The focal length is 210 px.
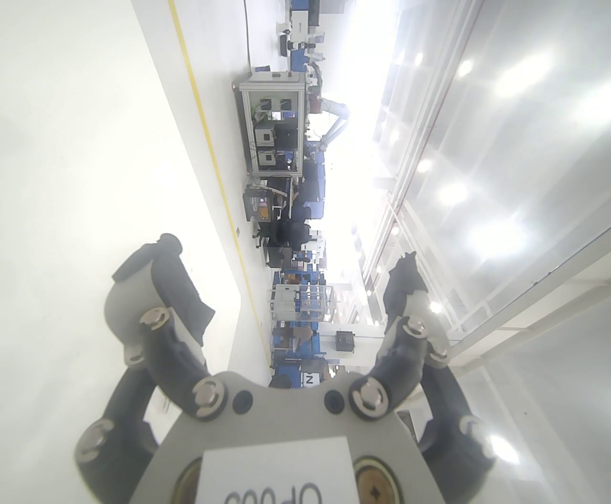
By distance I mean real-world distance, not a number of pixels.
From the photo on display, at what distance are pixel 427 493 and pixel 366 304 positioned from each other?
6.842 m

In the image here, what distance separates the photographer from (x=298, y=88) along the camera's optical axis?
2.543 m

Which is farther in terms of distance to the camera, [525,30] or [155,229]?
[525,30]

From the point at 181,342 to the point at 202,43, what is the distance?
256.8cm

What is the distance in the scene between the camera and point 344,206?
253.21 inches

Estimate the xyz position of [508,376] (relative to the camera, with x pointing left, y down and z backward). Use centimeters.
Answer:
(-376.2, 220.9, -373.6)

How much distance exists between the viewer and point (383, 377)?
2.92 inches

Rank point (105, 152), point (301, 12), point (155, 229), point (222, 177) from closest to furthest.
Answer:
point (105, 152) < point (155, 229) < point (222, 177) < point (301, 12)

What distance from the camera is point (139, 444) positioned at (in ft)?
0.235

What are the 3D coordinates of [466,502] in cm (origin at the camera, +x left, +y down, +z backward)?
(-5.2, 7.6, -6.4)

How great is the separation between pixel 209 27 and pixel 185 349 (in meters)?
2.844

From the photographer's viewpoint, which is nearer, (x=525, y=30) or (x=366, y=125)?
(x=525, y=30)

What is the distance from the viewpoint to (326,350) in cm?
549.5

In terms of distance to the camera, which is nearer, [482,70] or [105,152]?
[105,152]

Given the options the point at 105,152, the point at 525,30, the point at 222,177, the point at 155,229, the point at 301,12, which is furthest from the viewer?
the point at 301,12

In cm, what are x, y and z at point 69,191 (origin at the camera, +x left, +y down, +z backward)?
(25.5, -6.8, -24.2)

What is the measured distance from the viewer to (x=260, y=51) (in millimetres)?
3688

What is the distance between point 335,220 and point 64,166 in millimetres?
6577

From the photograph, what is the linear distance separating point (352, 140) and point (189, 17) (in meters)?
5.465

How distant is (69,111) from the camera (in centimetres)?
24.1

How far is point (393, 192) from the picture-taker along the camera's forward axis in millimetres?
6118

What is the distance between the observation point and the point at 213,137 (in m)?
2.077

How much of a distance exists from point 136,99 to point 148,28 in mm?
1499
